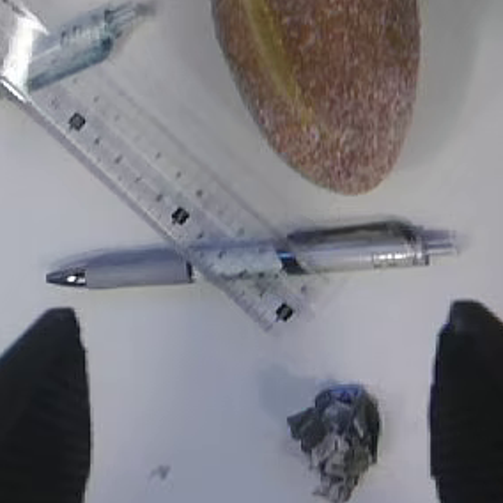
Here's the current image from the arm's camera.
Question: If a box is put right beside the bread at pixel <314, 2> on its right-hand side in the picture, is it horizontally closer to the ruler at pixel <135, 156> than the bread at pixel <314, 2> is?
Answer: no

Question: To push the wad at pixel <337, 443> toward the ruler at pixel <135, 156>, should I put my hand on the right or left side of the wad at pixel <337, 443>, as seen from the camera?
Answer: right

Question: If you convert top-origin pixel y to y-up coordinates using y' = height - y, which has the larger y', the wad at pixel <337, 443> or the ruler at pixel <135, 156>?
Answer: the ruler

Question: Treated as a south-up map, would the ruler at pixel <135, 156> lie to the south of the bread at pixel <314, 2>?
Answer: no

